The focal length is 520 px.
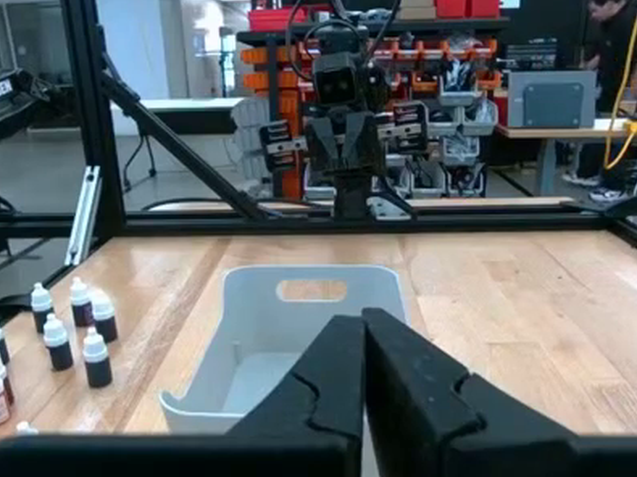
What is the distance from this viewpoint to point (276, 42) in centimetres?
231.0

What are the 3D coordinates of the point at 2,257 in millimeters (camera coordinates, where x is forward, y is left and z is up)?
(2742, 1666, -97)

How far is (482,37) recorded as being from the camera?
80.55 inches

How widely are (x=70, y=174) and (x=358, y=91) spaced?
3212mm

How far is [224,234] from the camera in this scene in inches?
30.19

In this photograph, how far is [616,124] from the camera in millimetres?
2065

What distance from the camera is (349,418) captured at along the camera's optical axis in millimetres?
63

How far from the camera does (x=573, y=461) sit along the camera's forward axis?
3.7cm

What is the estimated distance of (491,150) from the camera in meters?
2.283

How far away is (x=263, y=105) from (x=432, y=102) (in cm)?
78.6

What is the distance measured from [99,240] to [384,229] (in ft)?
1.341

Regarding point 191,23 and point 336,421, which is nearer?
point 336,421

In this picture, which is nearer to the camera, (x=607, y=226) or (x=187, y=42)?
(x=607, y=226)

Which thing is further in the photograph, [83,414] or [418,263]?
[418,263]

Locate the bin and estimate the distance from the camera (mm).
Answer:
[274,332], 446 mm

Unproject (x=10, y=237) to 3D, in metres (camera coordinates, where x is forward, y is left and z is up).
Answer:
(0.776, 0.459, 0.001)

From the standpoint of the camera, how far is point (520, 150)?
2.351 m

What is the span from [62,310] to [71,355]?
120 mm
